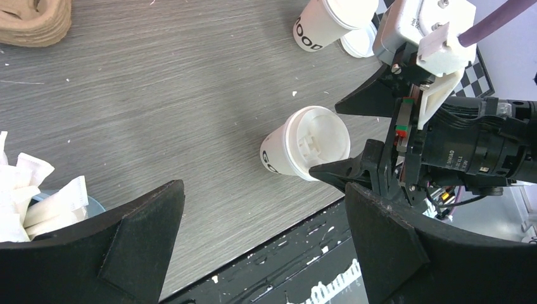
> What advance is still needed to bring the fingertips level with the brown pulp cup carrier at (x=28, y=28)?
16.4 cm
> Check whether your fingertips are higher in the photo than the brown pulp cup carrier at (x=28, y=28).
No
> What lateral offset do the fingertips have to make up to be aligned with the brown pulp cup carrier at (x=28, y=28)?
Left by 21.6 cm
